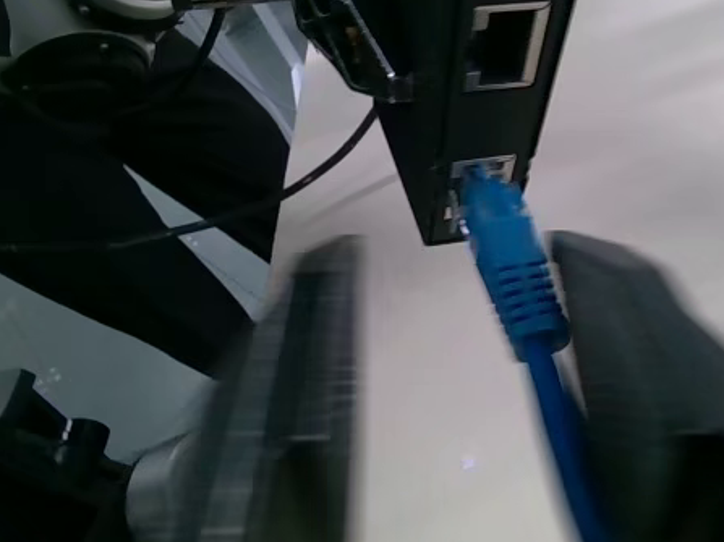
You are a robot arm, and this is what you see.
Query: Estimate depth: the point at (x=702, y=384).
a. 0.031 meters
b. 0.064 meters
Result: b. 0.064 meters
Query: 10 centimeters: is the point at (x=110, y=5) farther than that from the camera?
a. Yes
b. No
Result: a. Yes
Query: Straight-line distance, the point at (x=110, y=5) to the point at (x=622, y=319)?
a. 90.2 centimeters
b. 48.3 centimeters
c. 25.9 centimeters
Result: c. 25.9 centimeters
